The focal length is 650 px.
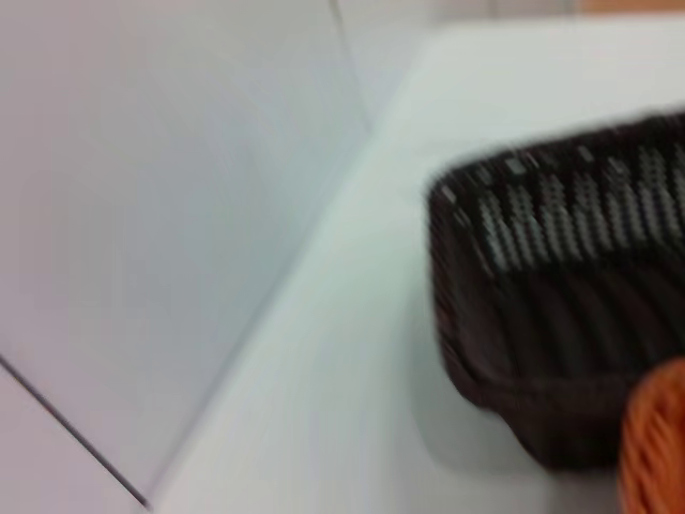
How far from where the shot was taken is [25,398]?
355mm

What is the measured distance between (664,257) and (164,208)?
13.80 inches

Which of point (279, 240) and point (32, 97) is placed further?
point (279, 240)

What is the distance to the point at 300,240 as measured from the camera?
1.918ft

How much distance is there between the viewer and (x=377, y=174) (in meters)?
0.614

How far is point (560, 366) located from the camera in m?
0.424

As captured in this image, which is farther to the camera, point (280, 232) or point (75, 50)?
point (280, 232)

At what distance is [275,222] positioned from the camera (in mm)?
548

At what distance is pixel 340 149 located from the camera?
638 mm

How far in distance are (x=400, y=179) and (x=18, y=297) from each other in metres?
0.355

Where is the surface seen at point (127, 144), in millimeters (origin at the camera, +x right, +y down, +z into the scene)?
(-125, -70, 397)

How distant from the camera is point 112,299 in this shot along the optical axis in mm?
400

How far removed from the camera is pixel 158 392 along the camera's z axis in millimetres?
445

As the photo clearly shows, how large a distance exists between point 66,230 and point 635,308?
363 mm

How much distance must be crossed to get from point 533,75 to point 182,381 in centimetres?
48.7

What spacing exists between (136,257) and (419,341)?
203 mm

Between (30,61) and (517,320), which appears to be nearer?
(30,61)

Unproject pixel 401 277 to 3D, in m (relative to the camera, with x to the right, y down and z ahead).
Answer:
(0.053, 0.014, 0.515)

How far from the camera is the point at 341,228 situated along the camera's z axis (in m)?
0.566

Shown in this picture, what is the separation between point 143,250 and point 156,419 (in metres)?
0.119

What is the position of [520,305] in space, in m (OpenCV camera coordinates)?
(0.134, 0.033, 0.472)
